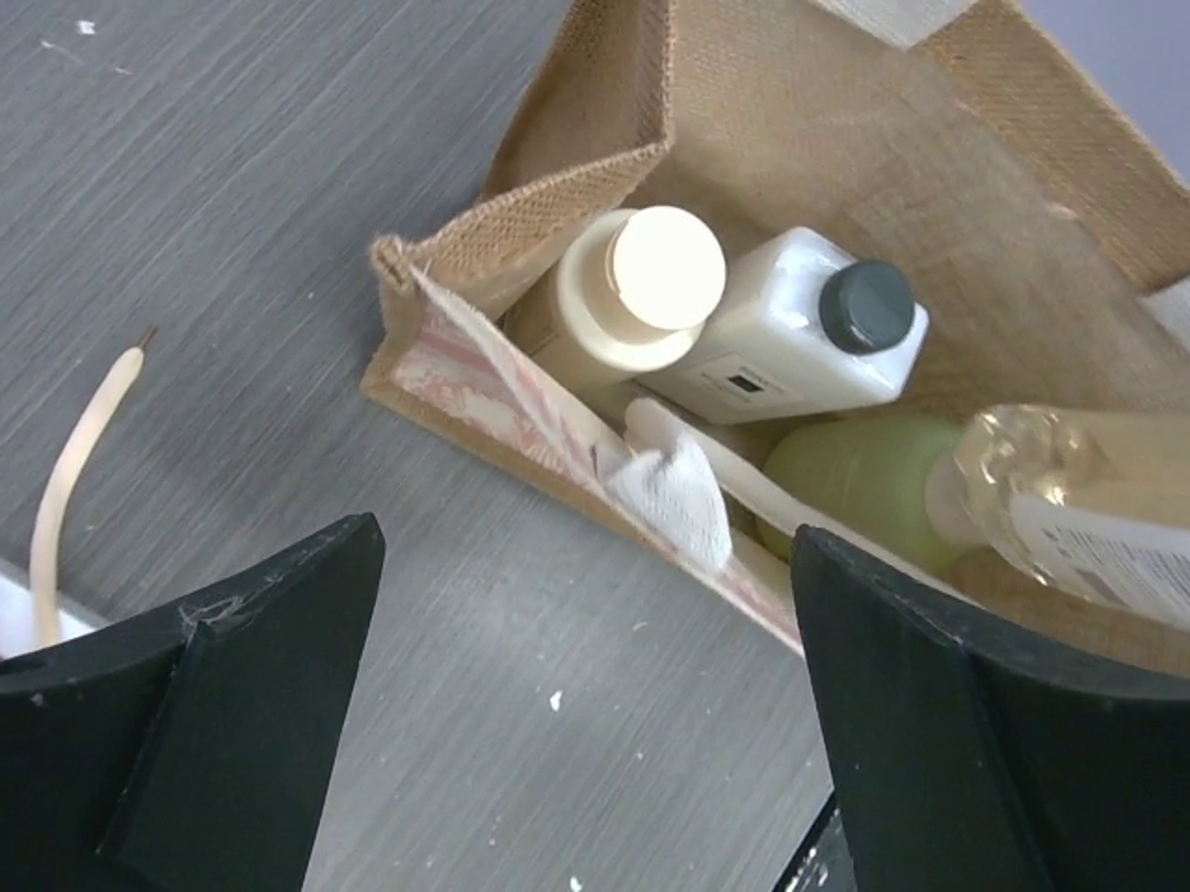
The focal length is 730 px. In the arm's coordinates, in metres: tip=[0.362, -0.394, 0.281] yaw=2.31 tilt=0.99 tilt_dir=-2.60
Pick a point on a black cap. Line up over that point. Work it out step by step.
Black cap: at (865, 301)
Where the gripper would land: (450, 514)
Gap right in the image: about 0.131 m
Gap up in the image: about 0.083 m
Image right, in the arm's axes = (cos(yaw), sin(yaw)) = (cos(2.31), sin(2.31)) = (-0.674, 0.739)
Image up, in the arm's axes = (-sin(yaw), cos(yaw)) = (-0.739, -0.674)
Move = gap right * image right + gap up * image up = 0.131 * (-0.674, 0.739) + 0.083 * (-0.739, -0.674) = (-0.150, 0.041) m
Goal = tip + move = (0.362, -0.394) + (-0.150, 0.041) = (0.212, -0.353) m
Length of the move = sqrt((-0.150)^2 + 0.041^2) = 0.156 m
Lined up to begin with (within 0.02 m)? 0.156 >= 0.02, so no
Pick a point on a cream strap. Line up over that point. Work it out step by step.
Cream strap: at (67, 469)
Where the gripper would land: (450, 514)
Gap right in the image: about -0.181 m
Gap up in the image: about 0.019 m
Image right, in the arm's axes = (cos(yaw), sin(yaw)) = (cos(2.31), sin(2.31)) = (-0.674, 0.739)
Image up, in the arm's axes = (-sin(yaw), cos(yaw)) = (-0.739, -0.674)
Move = gap right * image right + gap up * image up = -0.181 * (-0.674, 0.739) + 0.019 * (-0.739, -0.674) = (0.108, -0.147) m
Goal = tip + move = (0.362, -0.394) + (0.108, -0.147) = (0.470, -0.541) m
Length of the move = sqrt(0.108^2 + (-0.147)^2) = 0.182 m
Lined up to begin with (within 0.02 m)? 0.182 >= 0.02, so no
